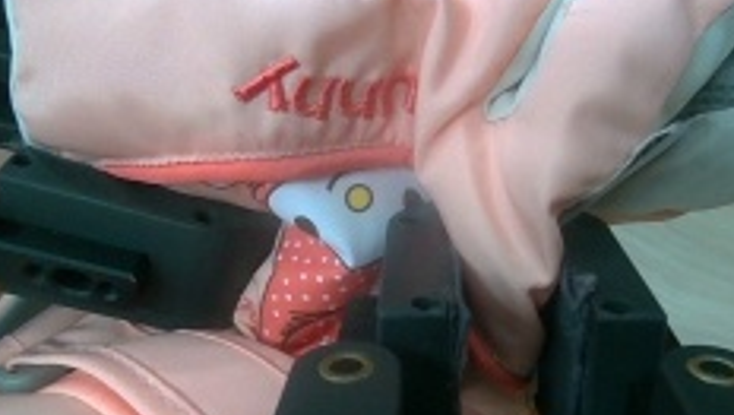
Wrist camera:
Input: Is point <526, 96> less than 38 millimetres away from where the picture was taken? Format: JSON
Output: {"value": false}
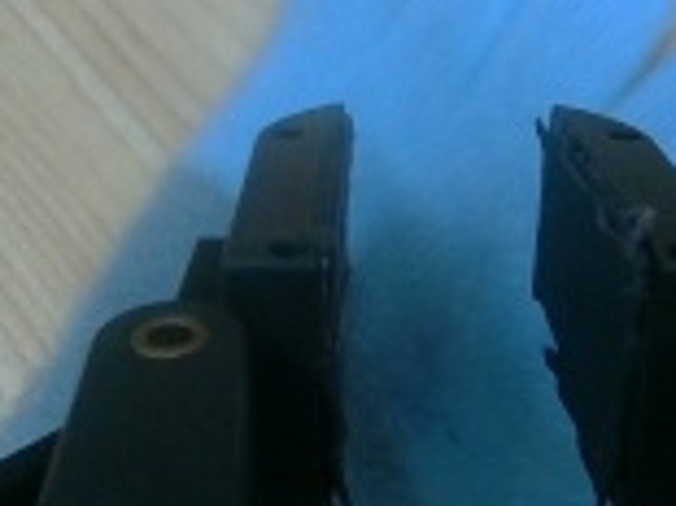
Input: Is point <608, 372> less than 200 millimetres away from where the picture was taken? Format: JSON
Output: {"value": true}
